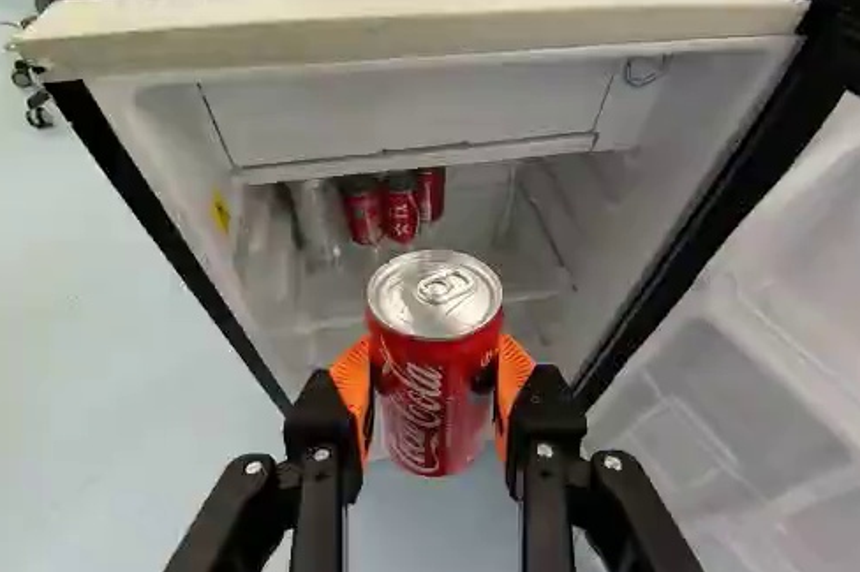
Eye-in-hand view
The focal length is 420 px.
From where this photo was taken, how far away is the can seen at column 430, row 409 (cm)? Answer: 14.3 centimetres
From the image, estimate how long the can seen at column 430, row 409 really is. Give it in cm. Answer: 8.5 centimetres
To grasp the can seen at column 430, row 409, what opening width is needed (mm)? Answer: 41 millimetres
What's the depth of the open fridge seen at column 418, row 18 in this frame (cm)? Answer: 21.6 centimetres
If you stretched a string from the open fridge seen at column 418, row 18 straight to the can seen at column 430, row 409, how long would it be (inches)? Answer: 7.7 inches
